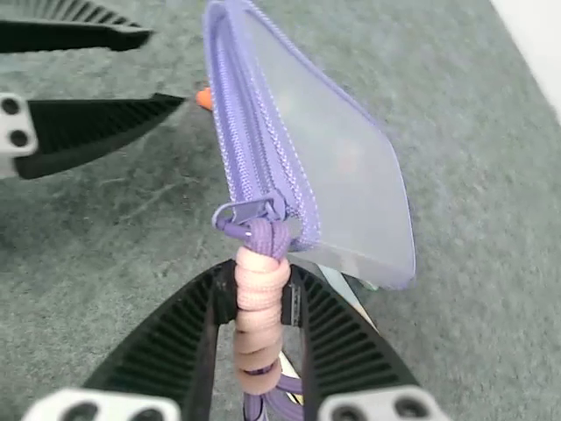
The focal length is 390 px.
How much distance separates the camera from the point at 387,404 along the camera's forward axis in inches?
2.92

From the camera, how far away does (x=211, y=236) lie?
293mm

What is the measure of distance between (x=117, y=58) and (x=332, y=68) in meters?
0.17

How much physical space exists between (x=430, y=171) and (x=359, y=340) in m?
0.29

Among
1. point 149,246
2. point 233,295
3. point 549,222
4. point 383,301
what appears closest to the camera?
point 233,295

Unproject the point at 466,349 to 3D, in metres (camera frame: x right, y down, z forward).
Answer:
(0.153, 0.119, 0.342)

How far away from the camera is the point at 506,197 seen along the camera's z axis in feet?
1.22

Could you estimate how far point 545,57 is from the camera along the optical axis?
38.2cm

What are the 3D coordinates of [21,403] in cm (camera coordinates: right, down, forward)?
(-16.8, 12.1, 24.7)

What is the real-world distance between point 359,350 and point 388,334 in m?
0.25

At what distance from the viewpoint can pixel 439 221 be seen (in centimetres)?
34.9

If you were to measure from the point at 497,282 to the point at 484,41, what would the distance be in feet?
0.76

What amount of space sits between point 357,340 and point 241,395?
8.69 inches

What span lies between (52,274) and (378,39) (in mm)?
320

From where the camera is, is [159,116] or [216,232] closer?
[159,116]

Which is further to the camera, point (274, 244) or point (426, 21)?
point (426, 21)

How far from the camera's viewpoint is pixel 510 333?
0.35 m

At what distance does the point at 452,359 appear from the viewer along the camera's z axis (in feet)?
1.10

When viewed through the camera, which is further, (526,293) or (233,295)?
(526,293)

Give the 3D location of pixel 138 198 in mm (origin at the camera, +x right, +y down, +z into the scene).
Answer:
(-107, -9, 282)

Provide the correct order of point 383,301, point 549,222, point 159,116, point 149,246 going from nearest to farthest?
point 159,116 → point 149,246 → point 383,301 → point 549,222

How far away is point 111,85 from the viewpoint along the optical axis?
11.26 inches

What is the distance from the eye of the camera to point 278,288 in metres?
0.12
